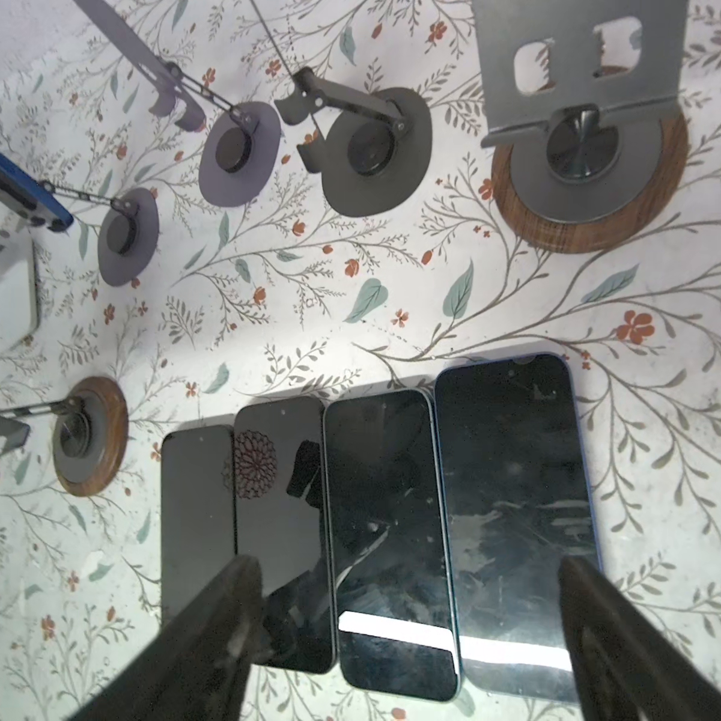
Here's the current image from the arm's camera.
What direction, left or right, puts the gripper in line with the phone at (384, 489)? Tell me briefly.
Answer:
Left, I think.
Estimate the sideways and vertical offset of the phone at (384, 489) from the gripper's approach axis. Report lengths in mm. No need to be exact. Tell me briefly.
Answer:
Go 15 millimetres left and 78 millimetres down.
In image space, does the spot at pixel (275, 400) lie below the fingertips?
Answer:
No.
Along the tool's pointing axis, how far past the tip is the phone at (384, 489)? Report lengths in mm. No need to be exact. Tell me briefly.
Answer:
Looks like 109 millimetres.
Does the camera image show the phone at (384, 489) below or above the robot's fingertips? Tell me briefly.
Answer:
The phone at (384, 489) appears above the robot's fingertips in the camera image.
